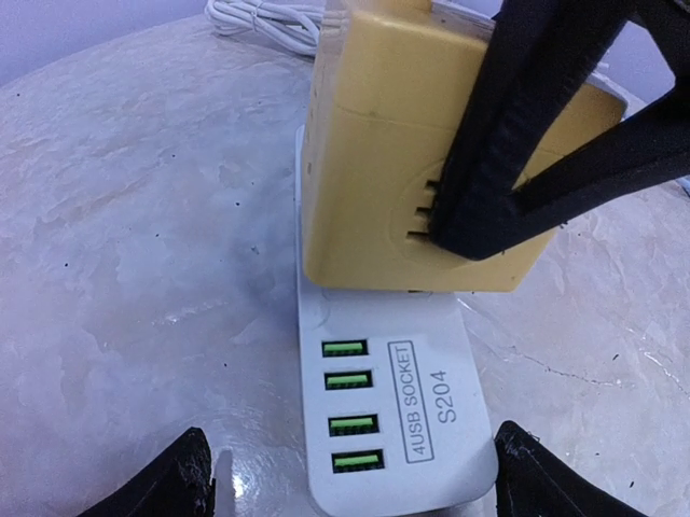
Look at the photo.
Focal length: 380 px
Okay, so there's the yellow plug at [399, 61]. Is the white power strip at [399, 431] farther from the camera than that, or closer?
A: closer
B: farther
B
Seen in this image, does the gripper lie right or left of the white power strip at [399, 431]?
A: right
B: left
B
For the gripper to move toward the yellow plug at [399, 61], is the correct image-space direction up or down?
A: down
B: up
B
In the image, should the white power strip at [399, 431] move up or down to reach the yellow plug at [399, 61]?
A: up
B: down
A
